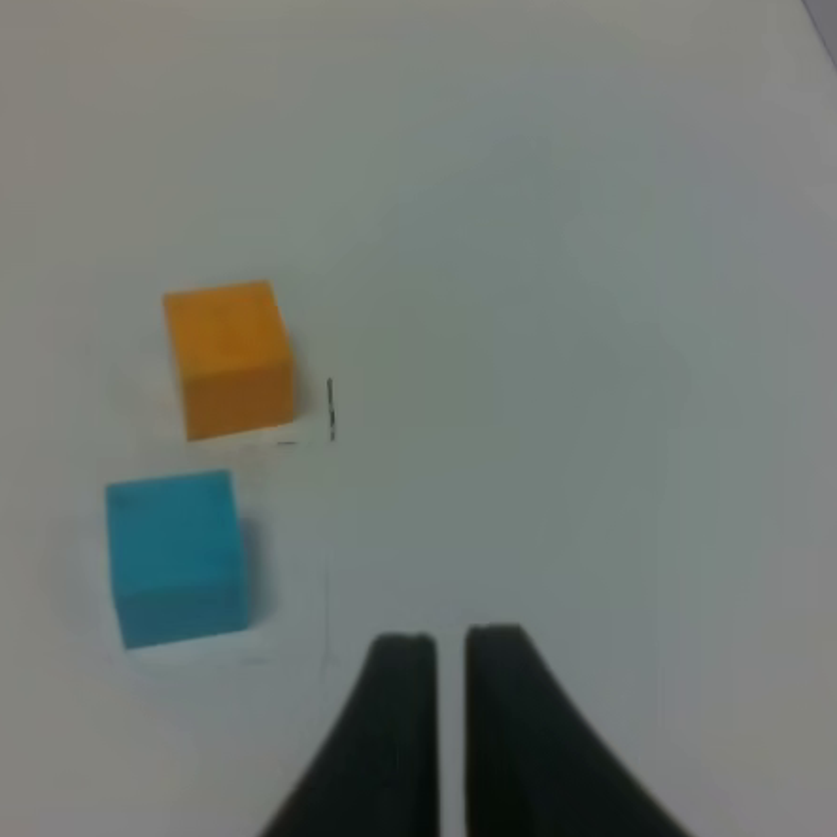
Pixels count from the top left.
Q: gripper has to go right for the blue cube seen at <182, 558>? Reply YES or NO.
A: NO
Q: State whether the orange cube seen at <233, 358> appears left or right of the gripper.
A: left
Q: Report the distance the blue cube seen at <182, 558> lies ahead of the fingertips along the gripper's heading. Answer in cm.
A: approximately 21.4 cm
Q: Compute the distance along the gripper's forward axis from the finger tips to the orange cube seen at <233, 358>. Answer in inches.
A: approximately 11.1 in
